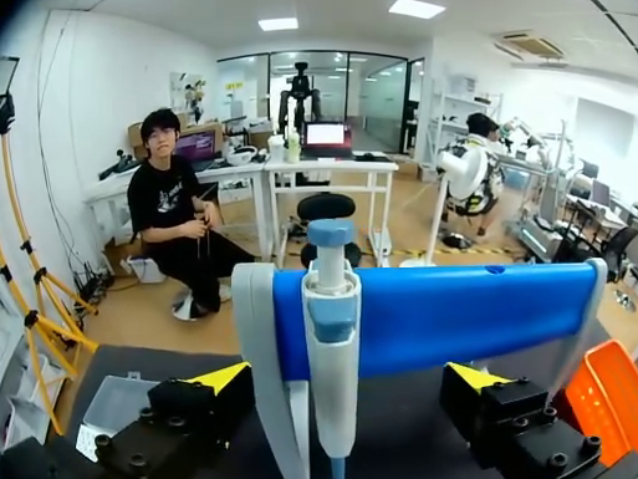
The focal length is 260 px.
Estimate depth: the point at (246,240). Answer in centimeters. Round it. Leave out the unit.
224
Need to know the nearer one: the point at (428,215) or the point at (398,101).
point at (428,215)
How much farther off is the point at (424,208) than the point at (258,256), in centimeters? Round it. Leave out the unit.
90
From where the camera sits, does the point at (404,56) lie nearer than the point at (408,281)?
nope
